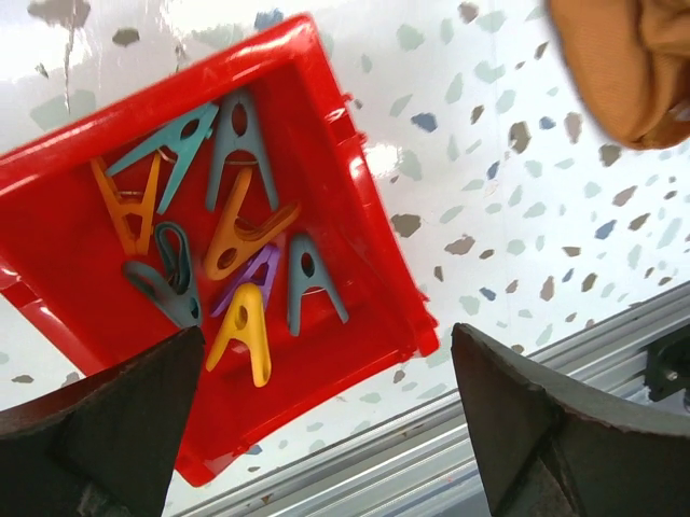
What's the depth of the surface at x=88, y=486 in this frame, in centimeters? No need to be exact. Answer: 8
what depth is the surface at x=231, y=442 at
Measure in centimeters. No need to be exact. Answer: 21
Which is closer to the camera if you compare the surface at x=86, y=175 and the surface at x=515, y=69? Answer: surface at x=86, y=175
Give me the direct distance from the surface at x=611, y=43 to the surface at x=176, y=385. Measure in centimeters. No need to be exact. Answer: 29
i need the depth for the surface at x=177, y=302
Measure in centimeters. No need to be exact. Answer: 20
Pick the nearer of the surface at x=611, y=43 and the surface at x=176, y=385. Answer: surface at x=176, y=385
